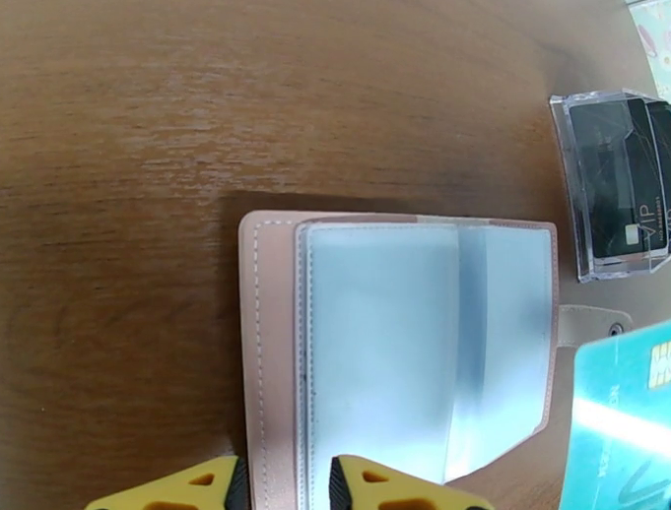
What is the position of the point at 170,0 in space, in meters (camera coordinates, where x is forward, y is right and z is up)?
(0.092, -0.044, 0.071)

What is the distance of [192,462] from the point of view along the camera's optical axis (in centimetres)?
9.5

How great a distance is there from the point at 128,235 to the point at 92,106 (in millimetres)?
34

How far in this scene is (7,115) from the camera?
7.1cm

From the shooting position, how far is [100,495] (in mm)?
81

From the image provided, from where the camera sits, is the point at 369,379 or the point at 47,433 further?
the point at 369,379

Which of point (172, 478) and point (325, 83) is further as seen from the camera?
point (325, 83)

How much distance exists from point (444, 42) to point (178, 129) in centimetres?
11.1

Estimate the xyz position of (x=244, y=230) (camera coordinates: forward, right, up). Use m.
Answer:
(0.101, -0.022, 0.006)

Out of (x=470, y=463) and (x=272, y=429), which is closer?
(x=272, y=429)

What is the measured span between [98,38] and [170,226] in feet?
0.18

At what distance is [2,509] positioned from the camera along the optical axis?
2.54 inches

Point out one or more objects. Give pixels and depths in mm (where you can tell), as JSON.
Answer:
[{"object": "clear stand", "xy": [568, 149]}, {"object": "pink card holder", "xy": [390, 346], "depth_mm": 120}]

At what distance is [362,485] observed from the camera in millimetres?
71

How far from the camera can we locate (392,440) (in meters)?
0.12

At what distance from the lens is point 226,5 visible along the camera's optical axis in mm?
100

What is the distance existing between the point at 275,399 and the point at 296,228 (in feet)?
0.15

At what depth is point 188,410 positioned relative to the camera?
0.10 m
